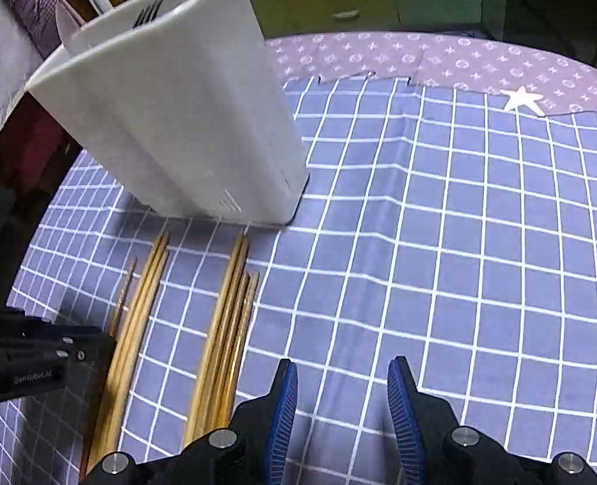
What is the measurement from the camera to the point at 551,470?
0.055 m

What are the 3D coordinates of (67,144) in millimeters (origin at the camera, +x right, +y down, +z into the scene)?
(-960, -428, 1225)

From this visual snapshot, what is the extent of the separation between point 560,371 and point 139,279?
28.9 centimetres

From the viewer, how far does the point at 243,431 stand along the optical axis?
0.260 ft

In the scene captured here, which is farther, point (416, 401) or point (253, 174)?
point (253, 174)

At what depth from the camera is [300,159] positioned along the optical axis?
0.230 m

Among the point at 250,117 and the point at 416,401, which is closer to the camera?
the point at 416,401

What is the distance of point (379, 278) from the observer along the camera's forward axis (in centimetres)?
20.2

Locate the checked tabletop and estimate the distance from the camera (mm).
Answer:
(458, 250), 196 mm

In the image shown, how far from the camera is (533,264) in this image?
0.177 meters

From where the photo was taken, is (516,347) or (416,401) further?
(516,347)

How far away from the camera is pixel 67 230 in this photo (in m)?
0.327

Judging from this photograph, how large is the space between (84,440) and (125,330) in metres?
0.096

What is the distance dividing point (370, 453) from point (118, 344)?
18.9 cm

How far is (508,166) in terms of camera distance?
0.213 meters

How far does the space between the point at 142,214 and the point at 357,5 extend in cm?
155.8

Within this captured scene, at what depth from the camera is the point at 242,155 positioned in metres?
0.179

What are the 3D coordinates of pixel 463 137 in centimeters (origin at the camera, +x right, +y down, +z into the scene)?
(11.8, -8.0, 23.5)
